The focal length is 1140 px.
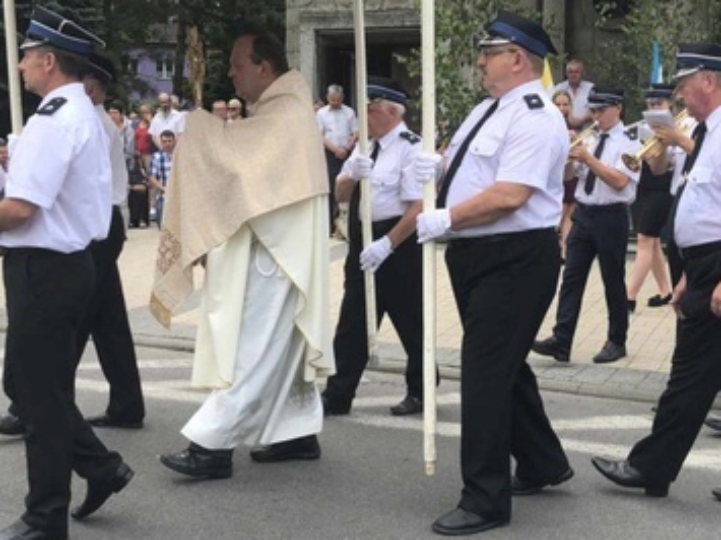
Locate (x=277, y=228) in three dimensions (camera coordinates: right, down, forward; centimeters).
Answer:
(-39, -19, 531)

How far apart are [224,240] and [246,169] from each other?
34 cm

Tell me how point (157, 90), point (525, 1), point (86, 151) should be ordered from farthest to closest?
point (157, 90)
point (525, 1)
point (86, 151)

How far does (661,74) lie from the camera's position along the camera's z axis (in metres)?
12.6

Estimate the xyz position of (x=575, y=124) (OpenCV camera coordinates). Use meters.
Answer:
(2.16, -1.46, 11.40)

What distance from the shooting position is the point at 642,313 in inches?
385

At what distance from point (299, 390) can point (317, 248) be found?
2.34 ft

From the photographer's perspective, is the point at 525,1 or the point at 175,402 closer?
the point at 175,402

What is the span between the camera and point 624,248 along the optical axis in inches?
316

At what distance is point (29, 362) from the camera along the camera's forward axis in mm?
4330

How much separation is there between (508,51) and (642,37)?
870cm

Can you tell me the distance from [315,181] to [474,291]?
1.06 meters

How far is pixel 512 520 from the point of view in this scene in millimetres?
4777

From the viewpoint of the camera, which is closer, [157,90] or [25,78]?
[25,78]

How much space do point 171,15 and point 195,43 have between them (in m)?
12.8

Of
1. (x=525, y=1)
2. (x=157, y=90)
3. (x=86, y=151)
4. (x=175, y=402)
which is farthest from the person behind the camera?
(x=157, y=90)

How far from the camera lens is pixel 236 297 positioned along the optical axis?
5.32 meters

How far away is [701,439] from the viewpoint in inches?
240

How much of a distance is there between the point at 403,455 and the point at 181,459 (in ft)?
3.69

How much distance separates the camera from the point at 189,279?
5.59 metres

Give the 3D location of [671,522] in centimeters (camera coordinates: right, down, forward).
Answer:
(129, 105, 477)

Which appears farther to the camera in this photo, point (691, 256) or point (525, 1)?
point (525, 1)

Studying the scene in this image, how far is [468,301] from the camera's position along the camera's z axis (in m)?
4.69
